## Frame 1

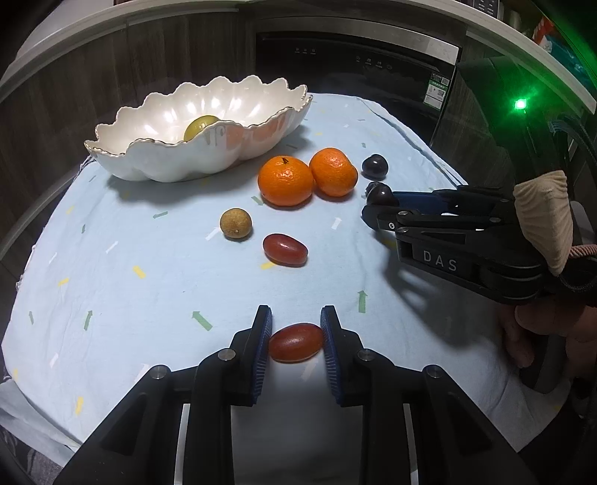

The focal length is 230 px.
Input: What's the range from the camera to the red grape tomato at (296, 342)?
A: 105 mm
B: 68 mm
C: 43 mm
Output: A
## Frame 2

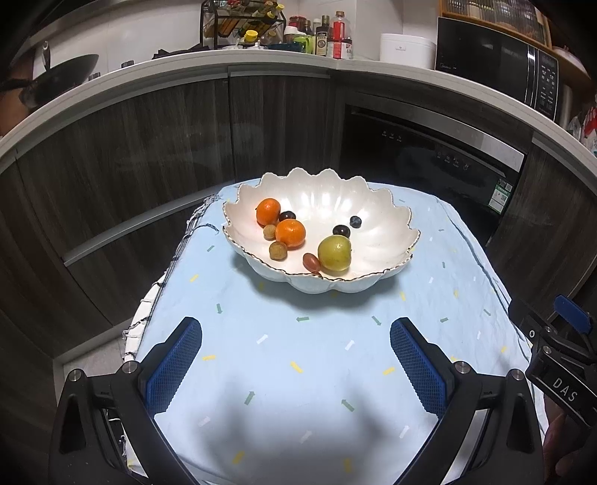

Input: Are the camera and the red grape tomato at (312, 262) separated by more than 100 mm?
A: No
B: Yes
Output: B
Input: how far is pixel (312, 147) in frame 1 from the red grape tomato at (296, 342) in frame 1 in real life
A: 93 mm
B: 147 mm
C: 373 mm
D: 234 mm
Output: D
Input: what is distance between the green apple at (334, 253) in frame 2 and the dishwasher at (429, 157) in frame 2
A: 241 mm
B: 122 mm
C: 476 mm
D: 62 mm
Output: C
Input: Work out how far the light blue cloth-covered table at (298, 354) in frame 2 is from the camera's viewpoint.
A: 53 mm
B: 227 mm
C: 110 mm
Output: B
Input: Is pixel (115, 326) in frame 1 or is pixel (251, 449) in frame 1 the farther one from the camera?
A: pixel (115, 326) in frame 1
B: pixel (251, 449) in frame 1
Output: A
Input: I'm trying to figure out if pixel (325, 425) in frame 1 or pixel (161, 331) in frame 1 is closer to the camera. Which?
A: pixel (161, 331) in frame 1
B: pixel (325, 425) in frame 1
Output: B
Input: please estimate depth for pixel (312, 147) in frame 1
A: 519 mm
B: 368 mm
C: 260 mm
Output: C
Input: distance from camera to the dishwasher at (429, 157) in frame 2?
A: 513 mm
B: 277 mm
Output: A
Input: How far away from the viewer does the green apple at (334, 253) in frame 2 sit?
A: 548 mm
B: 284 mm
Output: B
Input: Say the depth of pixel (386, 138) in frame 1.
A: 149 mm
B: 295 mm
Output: B
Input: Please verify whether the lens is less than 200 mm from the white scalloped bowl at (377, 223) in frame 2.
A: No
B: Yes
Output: A
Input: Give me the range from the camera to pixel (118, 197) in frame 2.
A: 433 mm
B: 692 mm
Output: A
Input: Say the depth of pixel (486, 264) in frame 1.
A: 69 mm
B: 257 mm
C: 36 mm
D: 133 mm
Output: A
